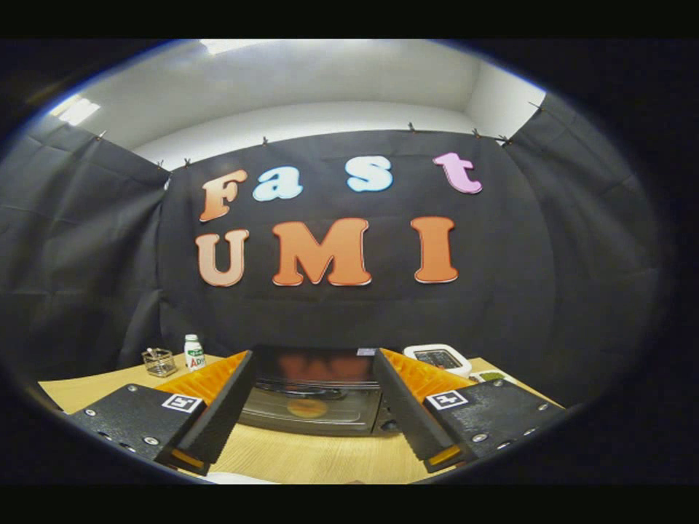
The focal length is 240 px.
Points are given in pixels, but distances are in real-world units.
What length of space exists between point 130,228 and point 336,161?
3.365 ft

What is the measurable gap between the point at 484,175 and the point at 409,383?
1.091 metres

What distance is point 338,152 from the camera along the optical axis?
0.944 m

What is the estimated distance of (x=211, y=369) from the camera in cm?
10.1

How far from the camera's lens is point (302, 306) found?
861mm

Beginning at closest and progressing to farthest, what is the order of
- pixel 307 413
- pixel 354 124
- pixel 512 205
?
pixel 307 413
pixel 512 205
pixel 354 124

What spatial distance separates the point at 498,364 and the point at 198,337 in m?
1.336

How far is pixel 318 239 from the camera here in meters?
0.890

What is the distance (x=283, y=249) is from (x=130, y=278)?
2.506 feet

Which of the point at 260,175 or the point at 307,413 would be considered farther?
the point at 260,175

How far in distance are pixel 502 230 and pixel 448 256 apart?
11.61 inches

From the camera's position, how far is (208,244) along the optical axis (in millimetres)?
934

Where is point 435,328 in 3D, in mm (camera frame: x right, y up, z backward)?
(322, -274, -808)

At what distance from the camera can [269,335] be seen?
0.857 metres

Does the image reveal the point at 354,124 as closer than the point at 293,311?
No

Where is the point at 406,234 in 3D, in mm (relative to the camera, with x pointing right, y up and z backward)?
(214, 116, -864)

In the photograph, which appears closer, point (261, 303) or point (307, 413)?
point (307, 413)

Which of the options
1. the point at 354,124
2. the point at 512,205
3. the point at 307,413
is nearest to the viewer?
the point at 307,413

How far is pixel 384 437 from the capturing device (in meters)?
0.275

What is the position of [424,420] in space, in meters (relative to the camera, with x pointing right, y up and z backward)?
(0.031, -0.066, -0.066)

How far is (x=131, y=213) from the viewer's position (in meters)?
0.760

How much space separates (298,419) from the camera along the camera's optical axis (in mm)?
278

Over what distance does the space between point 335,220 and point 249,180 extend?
472mm
